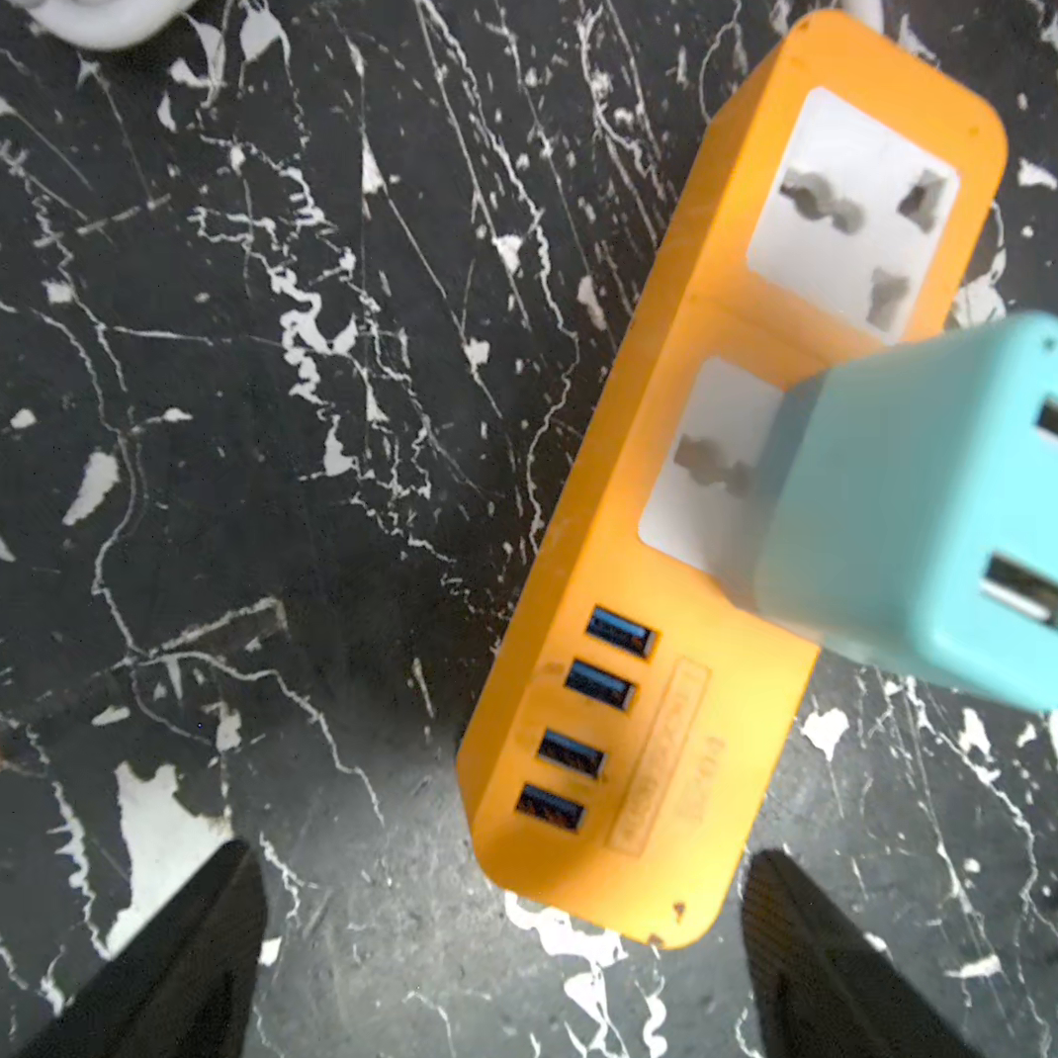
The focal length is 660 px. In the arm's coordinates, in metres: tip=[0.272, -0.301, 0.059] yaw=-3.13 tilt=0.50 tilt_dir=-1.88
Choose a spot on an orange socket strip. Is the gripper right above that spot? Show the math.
Orange socket strip: at (640, 702)
Spot straight below the gripper: (496, 832)
Gap right in the image ≈ 0.025 m
Gap up in the image ≈ 0.020 m
Image right, in the arm's axes = (cos(yaw), sin(yaw)) = (cos(-3.13), sin(-3.13)) = (-1.000, -0.012)
Image up, in the arm's axes = (-sin(yaw), cos(yaw)) = (0.012, -1.000)
Move = gap right · image right + gap up · image up = 0.025 · (-1.000, -0.012) + 0.020 · (0.012, -1.000) = (-0.025, -0.020) m
Target = tip + move = (0.272, -0.301) + (-0.025, -0.020) = (0.247, -0.321) m
Distance to move = √((-0.025)² + (-0.020)²) = 0.032 m
Lined up (within 0.02 m)? 0.032 ≥ 0.02, so no
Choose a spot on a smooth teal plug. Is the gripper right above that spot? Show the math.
Smooth teal plug: at (956, 476)
Spot straight below the gripper: (496, 832)
Gap right in the image ≈ 0.045 m
Gap up in the image ≈ 0.053 m
Image right, in the arm's axes = (cos(yaw), sin(yaw)) = (cos(-3.13), sin(-3.13)) = (-1.000, -0.012)
Image up, in the arm's axes = (-sin(yaw), cos(yaw)) = (0.012, -1.000)
Move = gap right · image right + gap up · image up = 0.045 · (-1.000, -0.012) + 0.053 · (0.012, -1.000) = (-0.044, -0.054) m
Target = tip + move = (0.272, -0.301) + (-0.044, -0.054) = (0.228, -0.355) m
Distance to move = √((-0.044)² + (-0.054)²) = 0.070 m
Lined up (within 0.02 m)? 0.070 ≥ 0.02, so no
